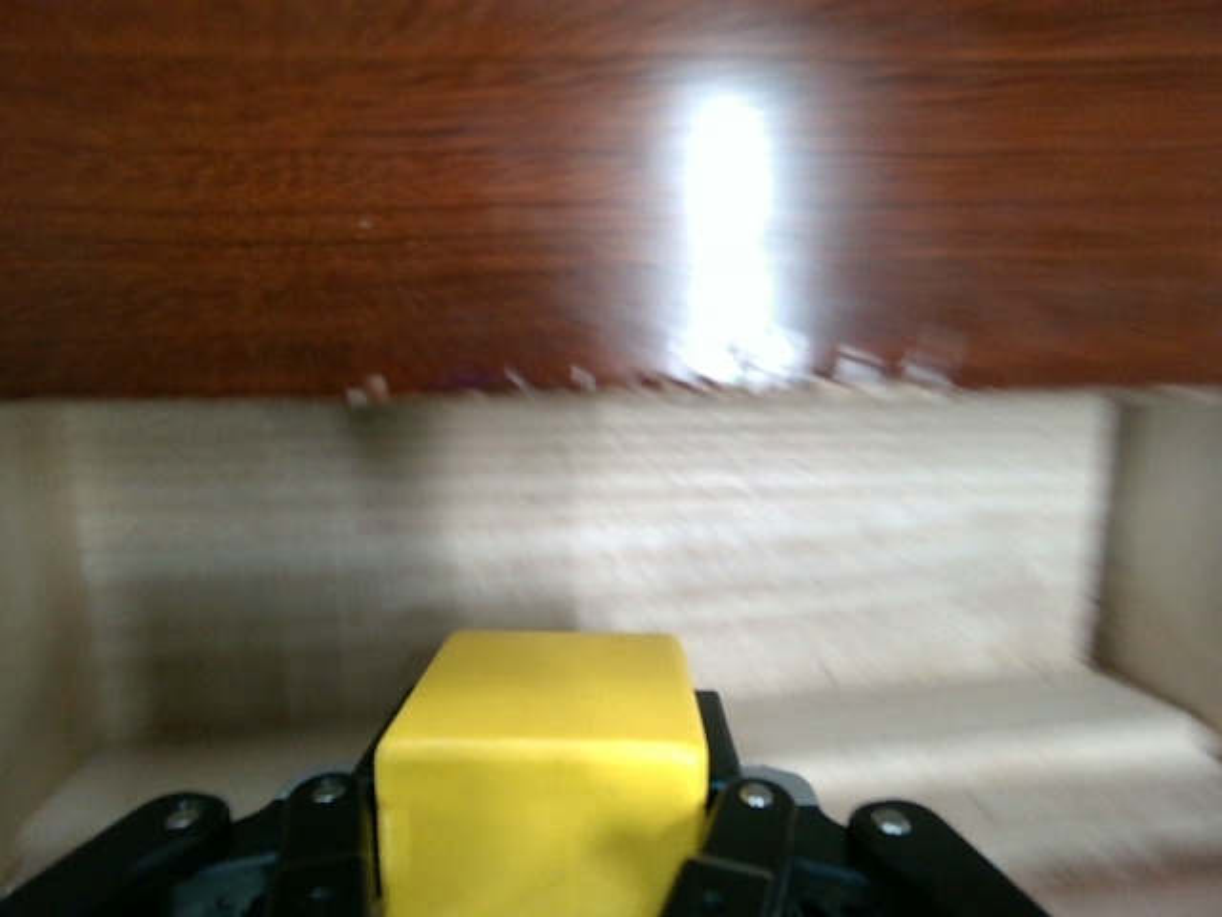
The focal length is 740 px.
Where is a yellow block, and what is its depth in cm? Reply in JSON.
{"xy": [541, 765], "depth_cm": 11.2}
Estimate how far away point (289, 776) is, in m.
0.183
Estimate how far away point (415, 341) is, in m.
0.108
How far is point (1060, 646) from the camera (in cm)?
23.5
